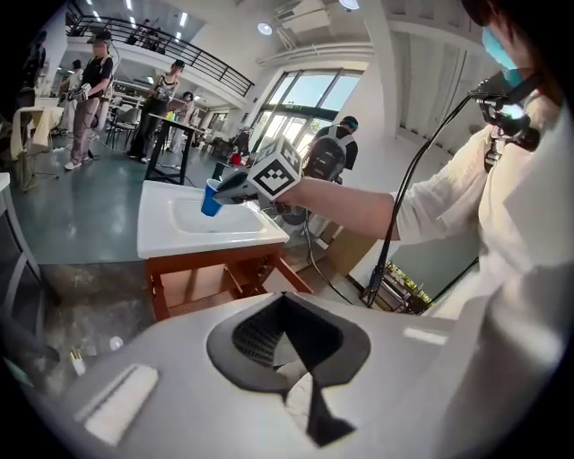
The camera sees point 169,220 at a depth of 33.6 cm.
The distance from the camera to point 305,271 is 165.5 cm.
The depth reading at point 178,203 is 42.9 cm.
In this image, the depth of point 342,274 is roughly 223.3 cm.
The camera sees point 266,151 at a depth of 19.6 cm.
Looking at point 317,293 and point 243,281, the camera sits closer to point 243,281.
